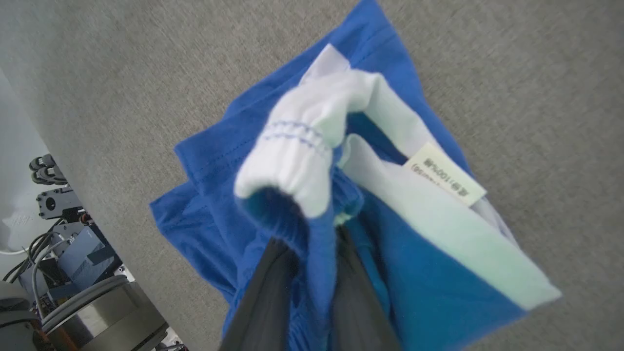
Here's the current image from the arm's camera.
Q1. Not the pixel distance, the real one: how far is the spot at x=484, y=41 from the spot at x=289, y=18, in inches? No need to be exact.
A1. 4

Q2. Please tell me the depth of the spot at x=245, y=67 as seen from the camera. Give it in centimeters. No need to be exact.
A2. 13

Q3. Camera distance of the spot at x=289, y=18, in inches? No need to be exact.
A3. 5

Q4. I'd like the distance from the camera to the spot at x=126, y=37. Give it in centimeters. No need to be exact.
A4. 15

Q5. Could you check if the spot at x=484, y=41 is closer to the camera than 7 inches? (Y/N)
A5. Y.

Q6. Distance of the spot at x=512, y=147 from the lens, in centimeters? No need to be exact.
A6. 12

